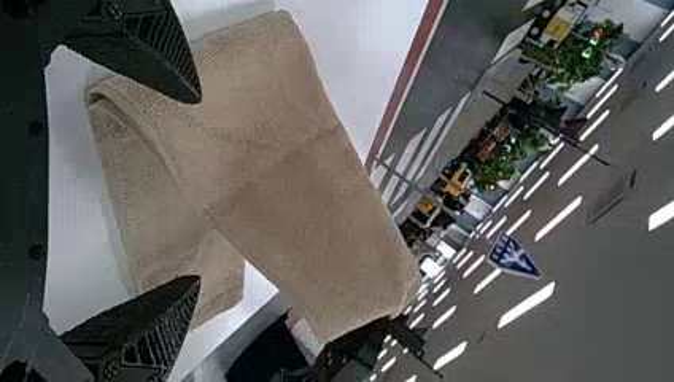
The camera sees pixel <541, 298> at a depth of 4.8 m.
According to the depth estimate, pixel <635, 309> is 3.0 m from the camera.
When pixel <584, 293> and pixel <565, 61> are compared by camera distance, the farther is pixel <565, 61>.
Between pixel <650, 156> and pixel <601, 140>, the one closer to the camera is pixel <650, 156>.
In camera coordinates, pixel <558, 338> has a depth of 3.8 m.
